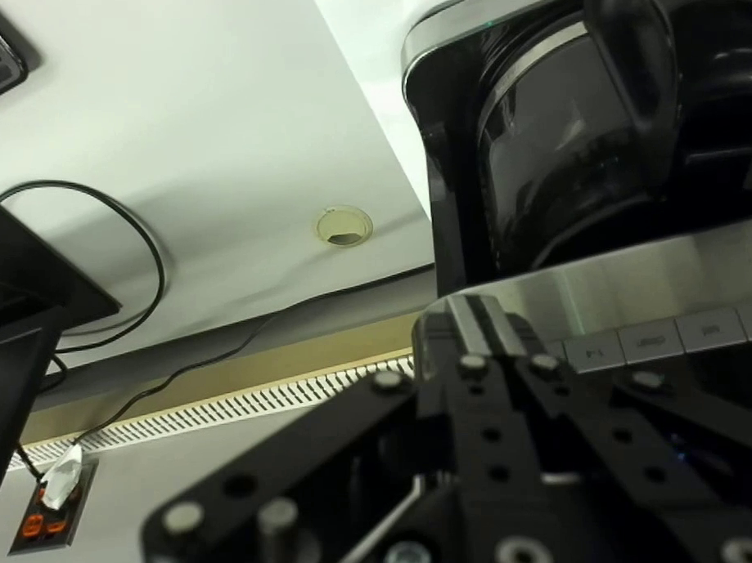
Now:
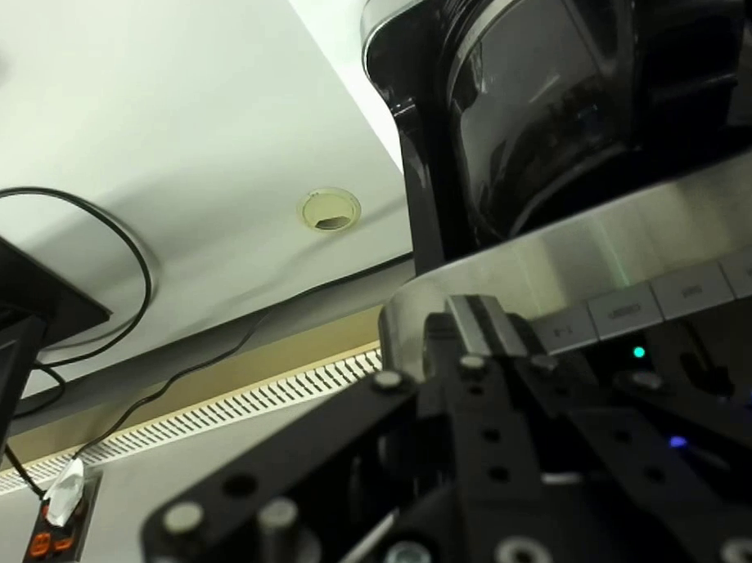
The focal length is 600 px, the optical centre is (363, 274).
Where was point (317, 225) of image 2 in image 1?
[330, 240]
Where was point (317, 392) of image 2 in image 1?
[318, 399]
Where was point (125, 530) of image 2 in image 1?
[120, 518]
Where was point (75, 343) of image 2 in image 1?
[82, 332]
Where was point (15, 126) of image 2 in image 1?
[53, 123]
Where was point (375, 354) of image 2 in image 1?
[375, 367]
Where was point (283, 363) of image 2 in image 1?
[285, 368]
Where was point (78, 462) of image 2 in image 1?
[77, 449]
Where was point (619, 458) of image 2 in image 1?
on the gripper
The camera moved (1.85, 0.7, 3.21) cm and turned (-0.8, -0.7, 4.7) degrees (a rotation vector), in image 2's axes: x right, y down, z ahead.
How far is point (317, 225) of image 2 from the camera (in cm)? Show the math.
Match in image 1: (330, 240)
Lens distortion: small
Corrected for the turn = (330, 240) rotated by (0.8, 0.7, -4.7) degrees = (334, 234)
Parallax in x = 334 - 317 = 17 px
Pixels from centre = 334 - 363 = -29 px
Depth = (focal length × move right - pixels from centre × move ahead) / parallax = (600 × 1.85 - (-29) × 3.21) / 17 = (1110 - (-93.09)) / 17 = 1203.09 / 17 = 70.8 cm
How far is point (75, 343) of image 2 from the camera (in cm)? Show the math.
Match in image 1: (82, 332)
Lens distortion: small
Corrected for the turn = (82, 332) rotated by (0.8, 0.7, -4.7) degrees = (97, 346)
Parallax in x = 97 - 75 = 22 px
Pixels from centre = 97 - 363 = -266 px
Depth = (focal length × move right - pixels from centre × move ahead) / parallax = (600 × 1.85 - (-266) × 3.21) / 22 = (1110 - (-853.86)) / 22 = 1963.86 / 22 = 89.3 cm
